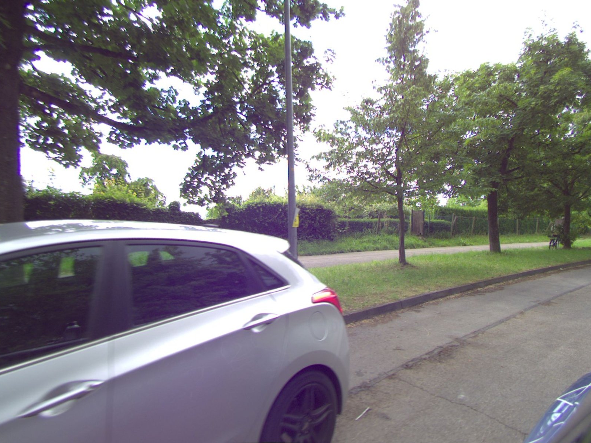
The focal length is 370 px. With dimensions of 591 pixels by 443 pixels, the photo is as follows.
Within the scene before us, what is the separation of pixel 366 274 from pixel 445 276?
1.81 meters

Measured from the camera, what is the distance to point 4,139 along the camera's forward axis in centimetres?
452

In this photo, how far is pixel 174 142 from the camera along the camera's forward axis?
6.87 meters

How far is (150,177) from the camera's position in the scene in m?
21.4

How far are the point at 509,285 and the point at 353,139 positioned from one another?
201 inches

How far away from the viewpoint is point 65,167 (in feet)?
20.7

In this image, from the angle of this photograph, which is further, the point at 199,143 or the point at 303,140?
the point at 303,140

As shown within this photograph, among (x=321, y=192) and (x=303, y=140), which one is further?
(x=321, y=192)

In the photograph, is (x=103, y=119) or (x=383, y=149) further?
(x=383, y=149)

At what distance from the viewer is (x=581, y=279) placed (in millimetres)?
10166

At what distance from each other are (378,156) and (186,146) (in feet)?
16.5

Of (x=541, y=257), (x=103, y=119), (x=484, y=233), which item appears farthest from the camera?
(x=484, y=233)

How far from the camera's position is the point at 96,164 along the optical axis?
72.0ft

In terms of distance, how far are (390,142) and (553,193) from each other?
1362 cm

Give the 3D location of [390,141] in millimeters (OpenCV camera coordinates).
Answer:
(2719, -2237, 10738)

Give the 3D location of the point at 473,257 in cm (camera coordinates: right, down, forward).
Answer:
(651, 127, 1387)

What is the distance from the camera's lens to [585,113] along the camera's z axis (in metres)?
17.4

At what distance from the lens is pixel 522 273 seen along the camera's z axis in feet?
34.2

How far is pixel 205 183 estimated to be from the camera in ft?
26.8

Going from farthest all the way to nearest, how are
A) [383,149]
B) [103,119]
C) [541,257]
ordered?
[541,257] → [383,149] → [103,119]

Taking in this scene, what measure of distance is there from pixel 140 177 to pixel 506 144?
1805 centimetres

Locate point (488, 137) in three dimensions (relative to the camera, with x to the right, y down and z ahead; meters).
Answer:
(6.52, -2.75, 12.78)

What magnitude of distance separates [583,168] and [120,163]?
24.4m
